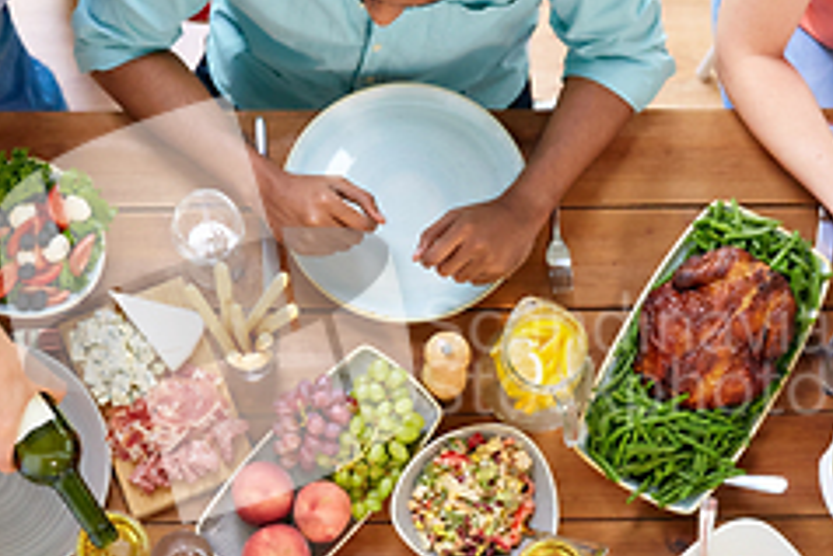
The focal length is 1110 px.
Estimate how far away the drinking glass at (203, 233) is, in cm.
174.6
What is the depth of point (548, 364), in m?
1.66
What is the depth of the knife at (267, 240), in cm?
175.9
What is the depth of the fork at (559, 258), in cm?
175.7
